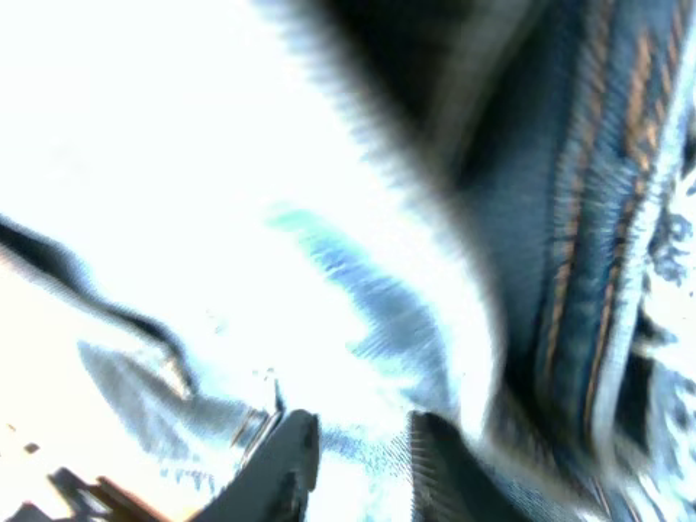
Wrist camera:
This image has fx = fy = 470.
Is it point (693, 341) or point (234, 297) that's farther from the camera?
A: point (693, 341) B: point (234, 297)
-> B: point (234, 297)
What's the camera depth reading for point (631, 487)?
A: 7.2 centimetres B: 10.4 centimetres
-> B: 10.4 centimetres
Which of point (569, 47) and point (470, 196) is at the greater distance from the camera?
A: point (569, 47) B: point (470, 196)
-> B: point (470, 196)
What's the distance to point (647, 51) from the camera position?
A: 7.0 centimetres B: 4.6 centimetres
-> A: 7.0 centimetres
